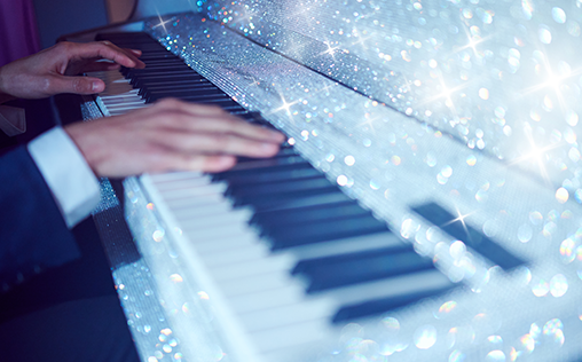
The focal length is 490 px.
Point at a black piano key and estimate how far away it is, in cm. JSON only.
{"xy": [361, 267], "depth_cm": 30.7}
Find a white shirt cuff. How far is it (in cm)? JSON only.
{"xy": [65, 174], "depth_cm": 39.4}
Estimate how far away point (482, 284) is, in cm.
29.4
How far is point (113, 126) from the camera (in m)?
0.413
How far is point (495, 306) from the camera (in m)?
0.284
